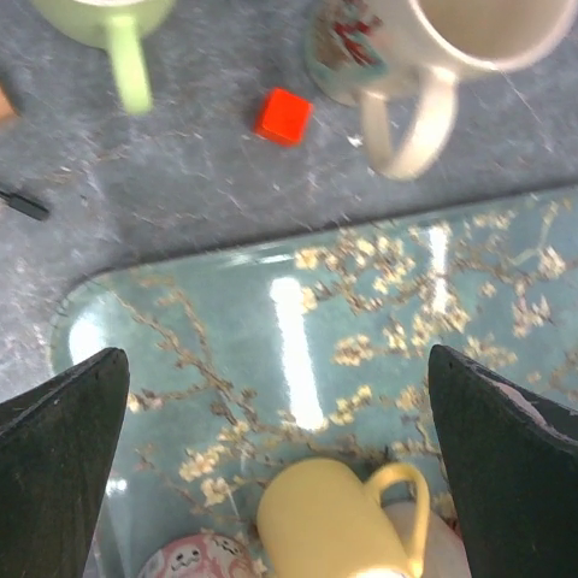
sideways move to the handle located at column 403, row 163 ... Right 58 mm.
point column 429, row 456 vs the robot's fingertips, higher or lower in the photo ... Lower.
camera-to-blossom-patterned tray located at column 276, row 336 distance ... 346 mm.
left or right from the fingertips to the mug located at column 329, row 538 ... Right.
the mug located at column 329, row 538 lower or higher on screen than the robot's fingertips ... Lower.
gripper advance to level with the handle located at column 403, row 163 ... 116 mm.
